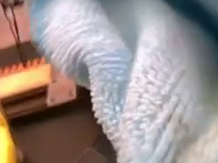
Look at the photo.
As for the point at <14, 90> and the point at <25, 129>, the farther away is the point at <14, 90>.
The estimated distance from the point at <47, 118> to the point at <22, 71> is 0.17 m.
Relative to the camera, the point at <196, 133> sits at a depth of 0.07 m.
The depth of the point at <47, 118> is 0.50 m.
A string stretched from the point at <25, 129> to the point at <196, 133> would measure 0.45 m.
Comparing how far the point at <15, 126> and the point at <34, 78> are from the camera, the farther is the point at <34, 78>.
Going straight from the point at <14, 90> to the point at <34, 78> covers 0.04 m.
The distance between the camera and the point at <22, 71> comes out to 0.63 m.
